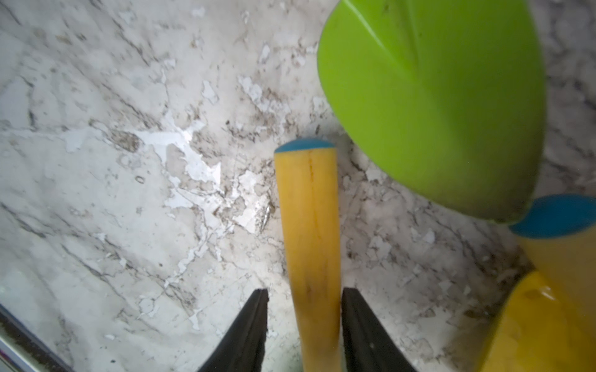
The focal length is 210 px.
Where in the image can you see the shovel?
(310,225)

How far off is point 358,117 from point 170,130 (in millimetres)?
89

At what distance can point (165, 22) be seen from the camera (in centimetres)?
9.2

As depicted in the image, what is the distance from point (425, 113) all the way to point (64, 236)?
20.2 cm

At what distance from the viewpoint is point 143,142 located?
0.345ft

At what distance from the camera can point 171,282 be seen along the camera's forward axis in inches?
4.83

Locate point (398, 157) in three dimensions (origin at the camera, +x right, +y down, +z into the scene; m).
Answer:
(0.041, -0.011, 0.087)

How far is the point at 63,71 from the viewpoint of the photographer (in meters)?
0.101

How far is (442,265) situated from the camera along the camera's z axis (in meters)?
0.105

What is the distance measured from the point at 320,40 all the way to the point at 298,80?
16 mm

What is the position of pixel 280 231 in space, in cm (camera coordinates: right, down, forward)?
(-1.0, 2.3, 10.8)

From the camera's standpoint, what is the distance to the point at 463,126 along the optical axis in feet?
0.274

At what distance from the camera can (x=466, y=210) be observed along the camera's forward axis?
0.285 feet

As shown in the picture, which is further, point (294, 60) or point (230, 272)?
point (230, 272)

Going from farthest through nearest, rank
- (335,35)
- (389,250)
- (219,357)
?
(389,250), (335,35), (219,357)

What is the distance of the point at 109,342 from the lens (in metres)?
0.139

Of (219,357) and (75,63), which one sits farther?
(75,63)

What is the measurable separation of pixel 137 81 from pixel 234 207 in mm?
72
